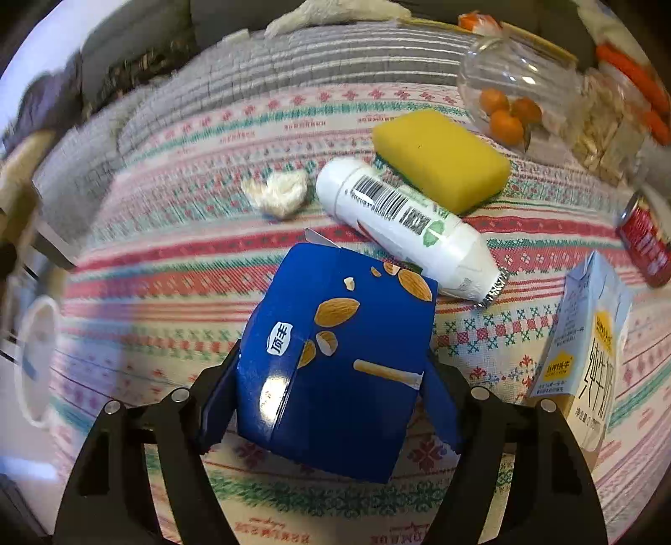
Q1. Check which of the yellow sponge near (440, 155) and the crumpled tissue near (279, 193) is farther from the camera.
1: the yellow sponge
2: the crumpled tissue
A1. 2: the crumpled tissue

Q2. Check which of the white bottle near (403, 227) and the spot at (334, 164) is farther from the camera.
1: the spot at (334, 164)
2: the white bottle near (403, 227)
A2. 1: the spot at (334, 164)

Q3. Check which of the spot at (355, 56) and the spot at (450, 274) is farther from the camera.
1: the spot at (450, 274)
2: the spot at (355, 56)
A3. 2: the spot at (355, 56)

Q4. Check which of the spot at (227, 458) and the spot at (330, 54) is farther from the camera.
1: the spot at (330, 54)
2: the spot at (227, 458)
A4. 1: the spot at (330, 54)

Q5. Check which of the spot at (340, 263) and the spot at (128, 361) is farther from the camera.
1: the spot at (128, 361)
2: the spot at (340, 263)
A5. 1: the spot at (128, 361)

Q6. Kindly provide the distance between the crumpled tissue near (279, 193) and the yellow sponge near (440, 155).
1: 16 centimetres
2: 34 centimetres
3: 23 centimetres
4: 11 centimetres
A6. 4: 11 centimetres

